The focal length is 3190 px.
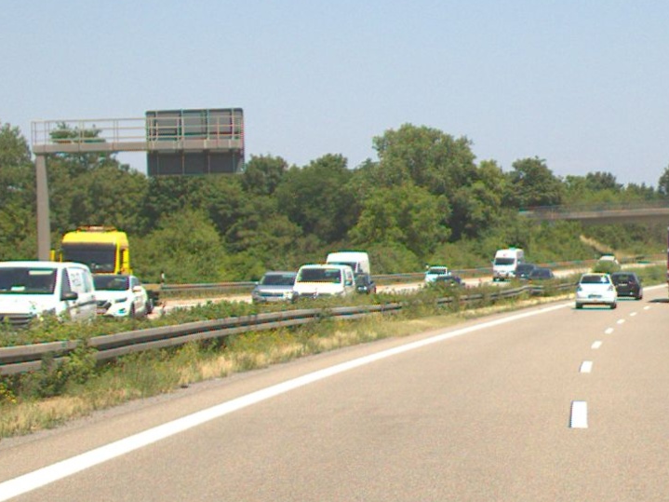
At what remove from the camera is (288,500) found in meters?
20.8

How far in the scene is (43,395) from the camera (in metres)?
34.4

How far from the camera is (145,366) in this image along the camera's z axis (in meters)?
43.0

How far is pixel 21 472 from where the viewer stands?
943 inches

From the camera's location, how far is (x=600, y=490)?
2199 cm

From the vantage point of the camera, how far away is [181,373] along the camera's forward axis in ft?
134

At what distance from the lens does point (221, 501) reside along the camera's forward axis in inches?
818
